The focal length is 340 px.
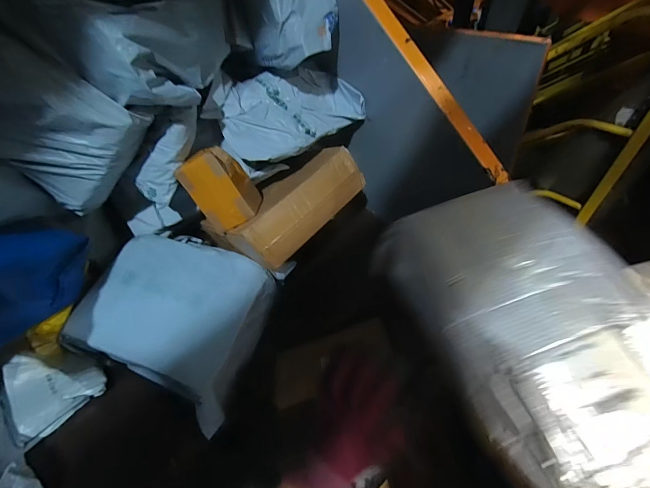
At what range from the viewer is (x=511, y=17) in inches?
43.66

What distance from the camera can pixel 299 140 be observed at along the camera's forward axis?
60.5 cm

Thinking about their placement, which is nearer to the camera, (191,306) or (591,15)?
(191,306)

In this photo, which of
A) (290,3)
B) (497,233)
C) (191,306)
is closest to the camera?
(497,233)

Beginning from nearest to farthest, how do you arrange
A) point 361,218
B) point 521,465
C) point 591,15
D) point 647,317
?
1. point 521,465
2. point 647,317
3. point 361,218
4. point 591,15

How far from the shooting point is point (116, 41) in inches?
15.35

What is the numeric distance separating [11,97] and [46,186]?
166 mm

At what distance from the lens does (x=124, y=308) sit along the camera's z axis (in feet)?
1.929

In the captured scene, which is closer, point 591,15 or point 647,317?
point 647,317

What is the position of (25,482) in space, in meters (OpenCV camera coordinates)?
(-0.434, 0.344, 0.489)

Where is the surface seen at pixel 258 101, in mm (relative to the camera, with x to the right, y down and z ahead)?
(-119, -255, 605)

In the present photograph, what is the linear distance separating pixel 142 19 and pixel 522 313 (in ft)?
1.814

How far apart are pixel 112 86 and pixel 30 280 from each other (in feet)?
0.976

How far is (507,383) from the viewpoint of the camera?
306mm

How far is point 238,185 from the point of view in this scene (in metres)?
0.569

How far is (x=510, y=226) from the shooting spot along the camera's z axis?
42.5 centimetres

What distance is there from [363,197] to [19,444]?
791 millimetres

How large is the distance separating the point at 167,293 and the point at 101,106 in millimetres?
315

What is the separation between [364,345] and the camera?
1.369 ft

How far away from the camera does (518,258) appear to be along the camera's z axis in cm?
39.1

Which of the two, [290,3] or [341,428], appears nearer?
[341,428]

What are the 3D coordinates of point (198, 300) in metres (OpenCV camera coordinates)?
(-0.223, 0.101, 0.599)

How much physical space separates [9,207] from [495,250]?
67.8 centimetres
